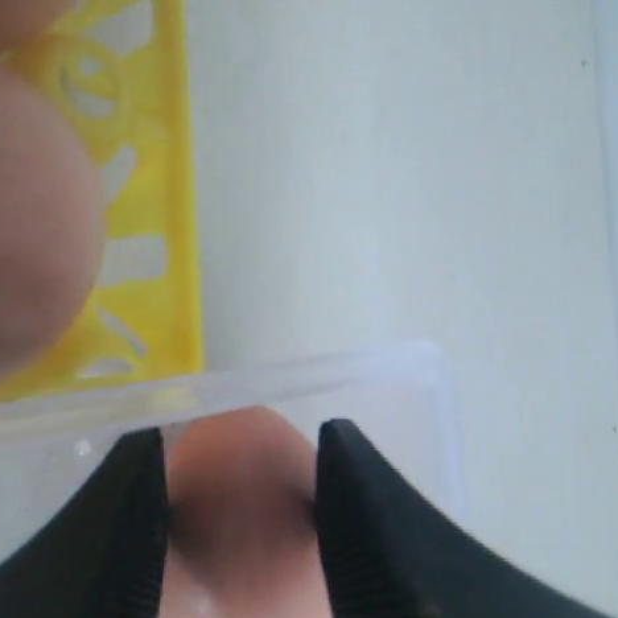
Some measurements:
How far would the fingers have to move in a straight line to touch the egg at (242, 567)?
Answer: 0.8 inches.
